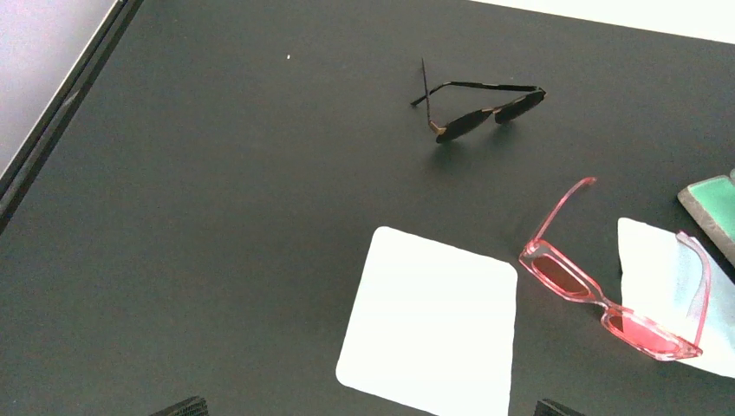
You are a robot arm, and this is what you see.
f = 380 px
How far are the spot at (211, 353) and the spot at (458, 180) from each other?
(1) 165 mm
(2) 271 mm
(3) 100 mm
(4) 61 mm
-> 2
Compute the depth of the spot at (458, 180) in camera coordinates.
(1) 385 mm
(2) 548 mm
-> 1
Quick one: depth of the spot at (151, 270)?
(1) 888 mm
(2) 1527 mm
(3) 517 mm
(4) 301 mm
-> 4
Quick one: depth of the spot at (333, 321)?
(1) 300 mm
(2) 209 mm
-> 1
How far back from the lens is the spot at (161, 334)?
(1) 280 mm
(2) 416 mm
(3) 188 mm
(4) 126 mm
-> 1
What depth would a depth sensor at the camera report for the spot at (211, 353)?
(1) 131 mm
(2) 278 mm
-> 2
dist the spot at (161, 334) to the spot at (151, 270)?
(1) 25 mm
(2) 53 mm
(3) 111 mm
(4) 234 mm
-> 2
